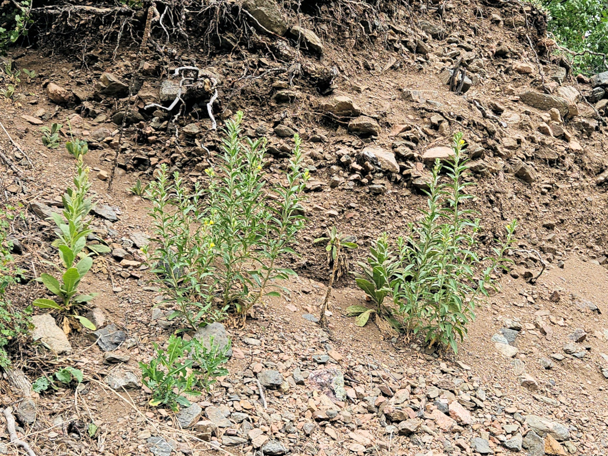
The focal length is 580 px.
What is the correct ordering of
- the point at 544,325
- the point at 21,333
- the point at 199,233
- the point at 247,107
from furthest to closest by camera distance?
the point at 247,107 > the point at 544,325 > the point at 199,233 > the point at 21,333

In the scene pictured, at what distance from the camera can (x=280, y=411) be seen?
3.13 m

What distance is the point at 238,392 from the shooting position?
3.19 m

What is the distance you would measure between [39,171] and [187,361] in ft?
8.13

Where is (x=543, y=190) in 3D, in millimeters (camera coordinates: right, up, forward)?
(2391, 373, 5732)

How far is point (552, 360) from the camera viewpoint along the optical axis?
13.7 feet

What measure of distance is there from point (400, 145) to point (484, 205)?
0.94 m

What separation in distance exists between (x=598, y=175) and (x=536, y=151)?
2.72 ft

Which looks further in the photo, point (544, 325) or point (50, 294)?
point (544, 325)

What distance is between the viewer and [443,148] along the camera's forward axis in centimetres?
531

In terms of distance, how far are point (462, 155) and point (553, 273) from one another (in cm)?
135

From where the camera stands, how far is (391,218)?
15.8 ft

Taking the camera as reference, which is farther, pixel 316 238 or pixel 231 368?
pixel 316 238

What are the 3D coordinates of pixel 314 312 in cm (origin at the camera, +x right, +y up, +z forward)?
(8, -60, 407)

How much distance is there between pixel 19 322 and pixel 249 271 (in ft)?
4.37

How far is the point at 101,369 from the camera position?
10.4ft

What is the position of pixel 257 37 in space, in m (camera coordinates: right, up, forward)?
(-0.44, 1.84, 5.70)

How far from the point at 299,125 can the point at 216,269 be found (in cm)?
196

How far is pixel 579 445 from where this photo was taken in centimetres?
338

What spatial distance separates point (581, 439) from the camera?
11.2ft

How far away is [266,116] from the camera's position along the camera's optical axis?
17.4 ft

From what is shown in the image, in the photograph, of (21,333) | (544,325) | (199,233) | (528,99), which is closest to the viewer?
(21,333)

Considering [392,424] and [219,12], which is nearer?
[392,424]
